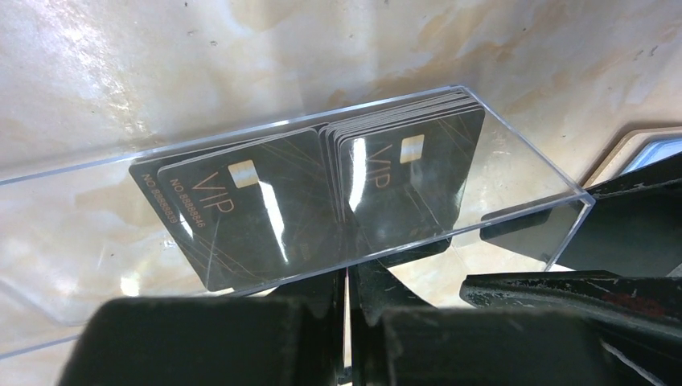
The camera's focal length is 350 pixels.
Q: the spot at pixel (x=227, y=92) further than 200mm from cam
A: nope
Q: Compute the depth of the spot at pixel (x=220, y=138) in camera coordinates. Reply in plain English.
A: The z-distance from the camera to the spot at pixel (x=220, y=138) is 118mm.
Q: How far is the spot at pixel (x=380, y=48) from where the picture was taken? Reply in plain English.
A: The spot at pixel (x=380, y=48) lies at roughly 111mm from the camera.
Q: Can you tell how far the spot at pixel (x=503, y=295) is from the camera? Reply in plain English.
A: The distance from the camera to the spot at pixel (x=503, y=295) is 115mm.
